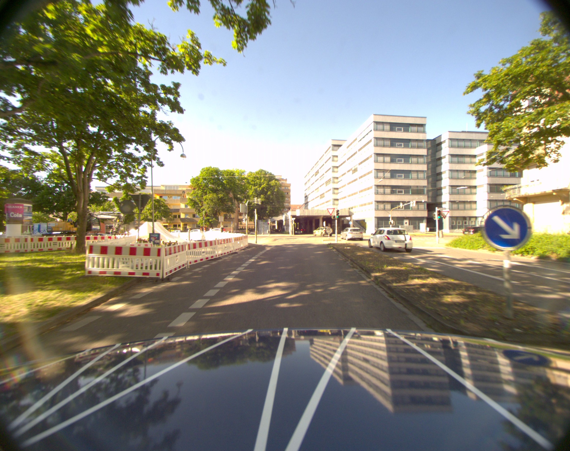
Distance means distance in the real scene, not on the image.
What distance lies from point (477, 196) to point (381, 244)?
2177 inches

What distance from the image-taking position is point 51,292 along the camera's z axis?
506 centimetres

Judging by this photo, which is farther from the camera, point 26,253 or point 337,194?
point 337,194

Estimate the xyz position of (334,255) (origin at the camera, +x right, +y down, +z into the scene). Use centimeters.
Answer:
(281, 159, 1160)

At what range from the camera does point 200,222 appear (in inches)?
1972

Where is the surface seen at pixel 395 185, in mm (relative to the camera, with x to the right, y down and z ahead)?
(26110, -10015, 47901)

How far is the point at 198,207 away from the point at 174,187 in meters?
14.5

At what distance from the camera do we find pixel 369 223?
1945 inches

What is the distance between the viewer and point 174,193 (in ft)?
188

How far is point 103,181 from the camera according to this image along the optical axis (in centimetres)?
1446

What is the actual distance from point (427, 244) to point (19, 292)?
2413 cm

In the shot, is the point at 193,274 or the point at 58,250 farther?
the point at 58,250

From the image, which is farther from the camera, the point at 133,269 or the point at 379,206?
the point at 379,206

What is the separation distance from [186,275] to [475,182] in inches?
2610

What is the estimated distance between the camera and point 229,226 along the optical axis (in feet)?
190

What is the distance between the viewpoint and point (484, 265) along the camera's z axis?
28.9ft

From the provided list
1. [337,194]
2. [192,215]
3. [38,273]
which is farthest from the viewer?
[337,194]

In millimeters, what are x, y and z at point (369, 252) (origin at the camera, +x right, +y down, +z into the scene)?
(4700, 1422, 11339)

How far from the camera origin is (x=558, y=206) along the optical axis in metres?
16.5

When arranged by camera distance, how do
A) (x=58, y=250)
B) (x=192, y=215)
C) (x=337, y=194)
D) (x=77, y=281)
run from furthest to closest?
(x=337, y=194)
(x=192, y=215)
(x=58, y=250)
(x=77, y=281)

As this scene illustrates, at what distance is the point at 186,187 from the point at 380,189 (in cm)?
5297

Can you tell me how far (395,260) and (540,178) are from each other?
19.5 meters

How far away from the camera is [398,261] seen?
934 cm
